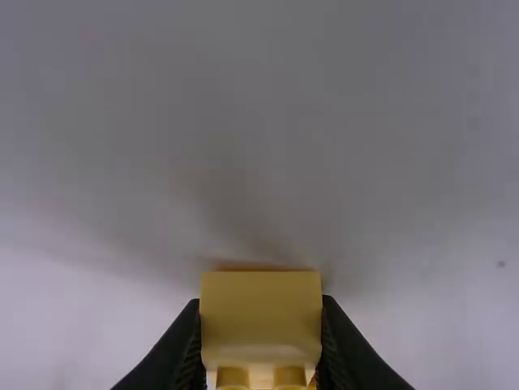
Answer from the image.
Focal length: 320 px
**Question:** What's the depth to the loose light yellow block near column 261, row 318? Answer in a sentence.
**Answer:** The loose light yellow block near column 261, row 318 sits about 8.1cm away.

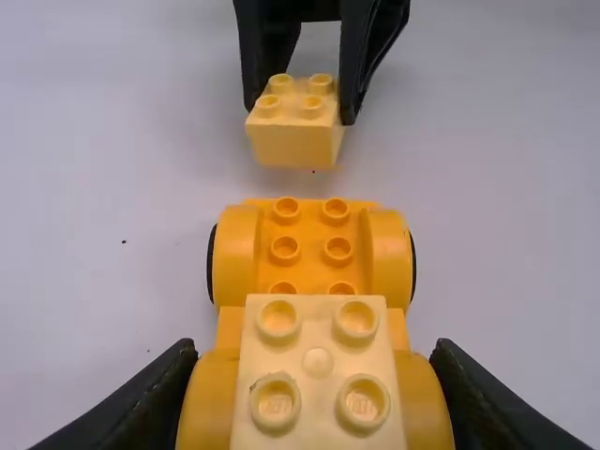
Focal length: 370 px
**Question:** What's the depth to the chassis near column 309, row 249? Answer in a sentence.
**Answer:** The chassis near column 309, row 249 sits about 11.4cm away.

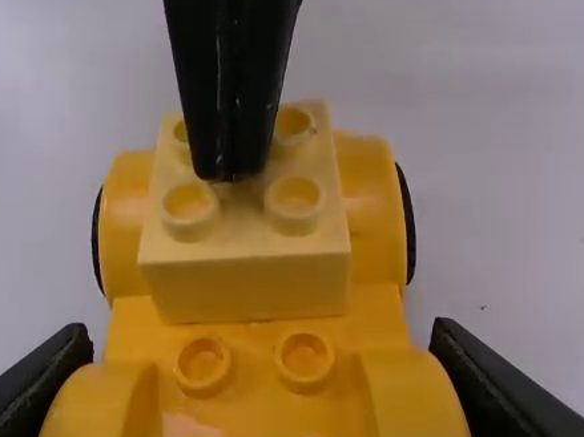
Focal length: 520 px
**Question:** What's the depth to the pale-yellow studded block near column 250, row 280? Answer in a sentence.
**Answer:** The pale-yellow studded block sits about 8.5cm away.

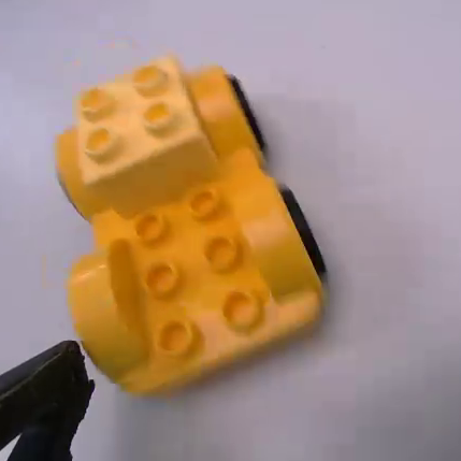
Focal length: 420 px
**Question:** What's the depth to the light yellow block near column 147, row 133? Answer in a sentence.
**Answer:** The light yellow block near column 147, row 133 sits about 10.8cm away.

